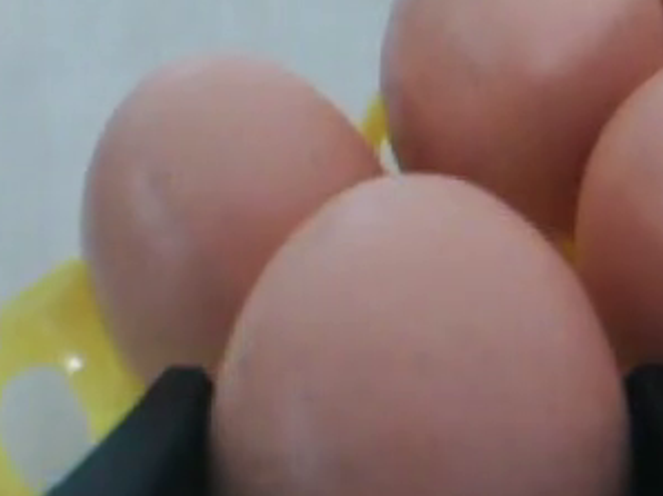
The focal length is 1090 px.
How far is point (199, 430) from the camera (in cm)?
10.5
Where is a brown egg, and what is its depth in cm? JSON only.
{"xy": [421, 408], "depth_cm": 9.4}
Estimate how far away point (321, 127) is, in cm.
15.3
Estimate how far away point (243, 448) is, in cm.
9.9
